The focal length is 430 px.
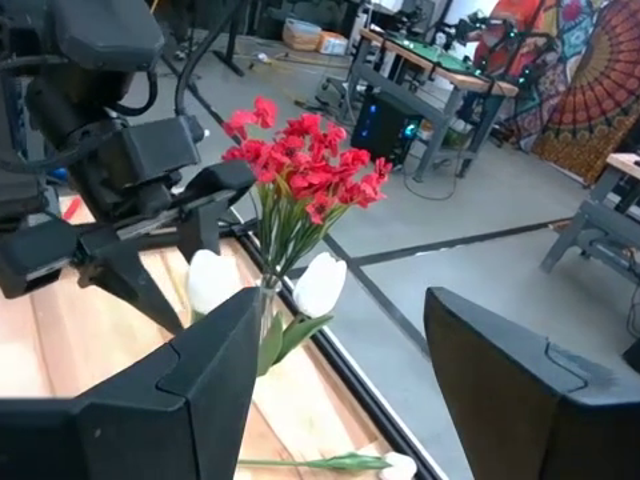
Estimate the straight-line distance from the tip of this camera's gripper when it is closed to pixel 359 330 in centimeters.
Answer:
188.7

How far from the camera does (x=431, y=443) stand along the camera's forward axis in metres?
1.57

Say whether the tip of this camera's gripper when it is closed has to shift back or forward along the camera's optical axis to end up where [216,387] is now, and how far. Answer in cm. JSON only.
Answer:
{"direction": "back", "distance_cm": 3.9}

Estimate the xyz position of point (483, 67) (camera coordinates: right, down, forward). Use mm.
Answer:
(1291, -1367, 3410)

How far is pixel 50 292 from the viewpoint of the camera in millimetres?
615

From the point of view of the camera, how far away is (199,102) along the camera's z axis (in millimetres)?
3511

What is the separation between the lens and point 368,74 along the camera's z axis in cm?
367.7

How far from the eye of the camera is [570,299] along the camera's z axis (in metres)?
2.69

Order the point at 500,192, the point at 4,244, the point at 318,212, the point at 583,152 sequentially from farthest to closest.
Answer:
the point at 583,152 → the point at 500,192 → the point at 318,212 → the point at 4,244

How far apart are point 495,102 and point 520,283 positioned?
1534 mm

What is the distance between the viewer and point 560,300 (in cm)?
264.6

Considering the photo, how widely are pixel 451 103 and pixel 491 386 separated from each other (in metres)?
3.44

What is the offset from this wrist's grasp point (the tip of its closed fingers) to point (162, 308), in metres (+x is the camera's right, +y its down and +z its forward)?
(-0.116, 0.029, 0.181)

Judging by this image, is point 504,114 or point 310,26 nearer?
point 504,114

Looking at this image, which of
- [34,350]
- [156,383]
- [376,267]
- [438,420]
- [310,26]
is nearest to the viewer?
[156,383]

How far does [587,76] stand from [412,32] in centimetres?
185.4

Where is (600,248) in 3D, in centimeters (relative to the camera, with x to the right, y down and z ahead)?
(175.5, 5.4, 271.3)

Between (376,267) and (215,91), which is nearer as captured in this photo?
(376,267)

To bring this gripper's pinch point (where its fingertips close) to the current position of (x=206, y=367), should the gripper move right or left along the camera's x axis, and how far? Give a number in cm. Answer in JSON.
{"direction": "left", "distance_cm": 2.6}

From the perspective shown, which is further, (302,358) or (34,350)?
(302,358)

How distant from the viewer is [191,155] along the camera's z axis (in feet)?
0.91

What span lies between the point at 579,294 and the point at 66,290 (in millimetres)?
2956

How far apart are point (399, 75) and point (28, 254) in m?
3.79

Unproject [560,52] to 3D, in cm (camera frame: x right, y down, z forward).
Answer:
(245.5, -191.2, 439.1)

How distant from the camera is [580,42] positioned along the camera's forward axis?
13.840 feet

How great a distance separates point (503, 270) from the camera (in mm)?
2749

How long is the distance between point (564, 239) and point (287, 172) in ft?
9.55
